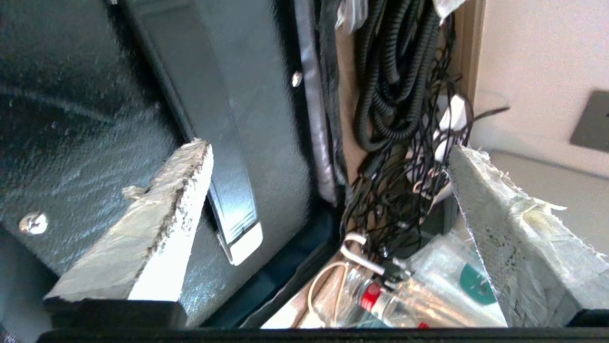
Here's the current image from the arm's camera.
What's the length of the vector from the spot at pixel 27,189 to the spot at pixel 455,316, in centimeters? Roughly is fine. roughly 61 cm
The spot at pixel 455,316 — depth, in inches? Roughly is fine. roughly 21 in
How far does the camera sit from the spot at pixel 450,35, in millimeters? roughly 667 mm
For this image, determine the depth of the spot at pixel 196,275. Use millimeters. roughly 188 mm
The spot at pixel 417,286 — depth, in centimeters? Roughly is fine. roughly 56 cm
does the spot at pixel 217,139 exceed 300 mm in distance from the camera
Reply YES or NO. NO
